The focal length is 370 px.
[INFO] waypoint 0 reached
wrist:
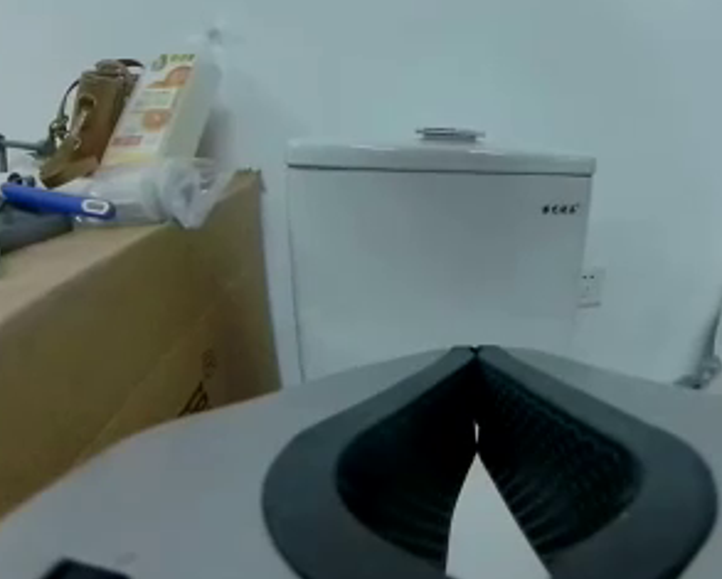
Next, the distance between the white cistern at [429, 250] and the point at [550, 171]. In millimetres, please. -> 163 millimeters
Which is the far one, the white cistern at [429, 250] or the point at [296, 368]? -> the point at [296, 368]
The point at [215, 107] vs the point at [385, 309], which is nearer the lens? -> the point at [385, 309]
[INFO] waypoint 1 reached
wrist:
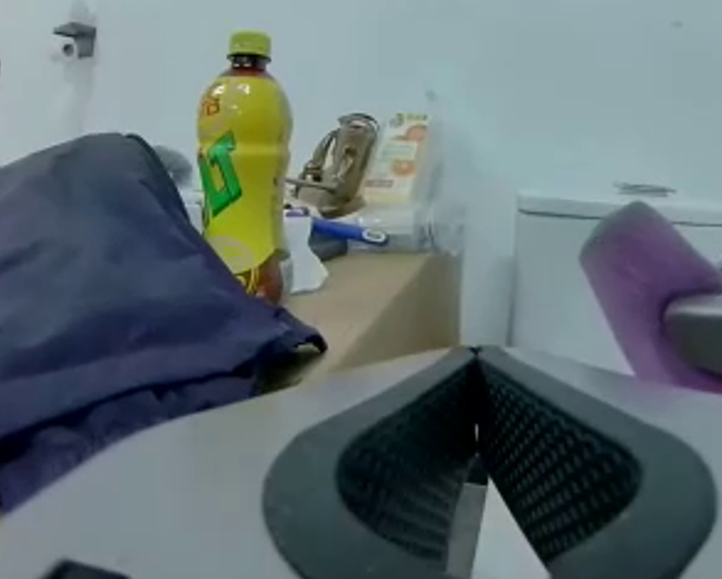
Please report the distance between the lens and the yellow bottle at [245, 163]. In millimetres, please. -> 244 millimeters
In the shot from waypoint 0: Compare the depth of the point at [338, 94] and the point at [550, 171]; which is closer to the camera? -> the point at [550, 171]
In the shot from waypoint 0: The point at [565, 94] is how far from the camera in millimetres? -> 491 millimeters
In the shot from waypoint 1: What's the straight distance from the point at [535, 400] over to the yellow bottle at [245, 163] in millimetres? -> 227 millimeters
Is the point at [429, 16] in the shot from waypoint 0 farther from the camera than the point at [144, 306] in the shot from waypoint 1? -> yes
